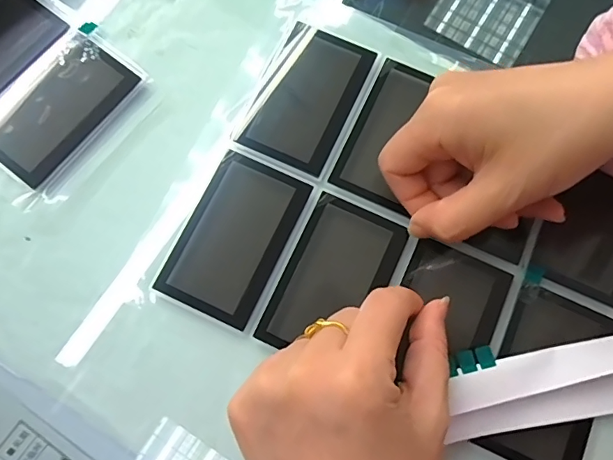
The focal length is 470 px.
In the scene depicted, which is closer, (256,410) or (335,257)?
(256,410)

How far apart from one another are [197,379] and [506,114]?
18.8 cm

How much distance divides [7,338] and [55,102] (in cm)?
13.3

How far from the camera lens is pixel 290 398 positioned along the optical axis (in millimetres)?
176

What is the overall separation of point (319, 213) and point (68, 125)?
15.1 centimetres

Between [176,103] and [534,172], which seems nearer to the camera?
[534,172]

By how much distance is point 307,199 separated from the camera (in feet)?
0.842

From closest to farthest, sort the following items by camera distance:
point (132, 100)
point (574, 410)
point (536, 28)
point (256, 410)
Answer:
point (256, 410) → point (574, 410) → point (132, 100) → point (536, 28)

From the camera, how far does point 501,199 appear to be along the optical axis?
20.4 cm

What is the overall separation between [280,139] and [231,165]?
0.031m

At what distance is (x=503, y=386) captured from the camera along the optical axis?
21.9cm

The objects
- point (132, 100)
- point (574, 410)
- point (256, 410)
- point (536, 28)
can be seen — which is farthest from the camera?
point (536, 28)

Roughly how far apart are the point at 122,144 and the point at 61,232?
5.9cm

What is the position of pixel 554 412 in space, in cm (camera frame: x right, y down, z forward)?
(11.8, 8.7, 22.3)

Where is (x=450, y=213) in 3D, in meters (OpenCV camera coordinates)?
(0.066, -0.007, 0.216)

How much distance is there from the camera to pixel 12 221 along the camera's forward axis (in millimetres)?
256

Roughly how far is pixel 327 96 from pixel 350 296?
0.115m

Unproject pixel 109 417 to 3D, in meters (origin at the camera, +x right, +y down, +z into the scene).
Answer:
(-0.097, 0.093, 0.233)

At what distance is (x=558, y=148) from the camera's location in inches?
7.59

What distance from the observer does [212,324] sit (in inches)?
9.35

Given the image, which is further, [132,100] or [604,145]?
[132,100]

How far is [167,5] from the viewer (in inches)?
11.53

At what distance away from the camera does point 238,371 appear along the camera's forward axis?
0.763ft
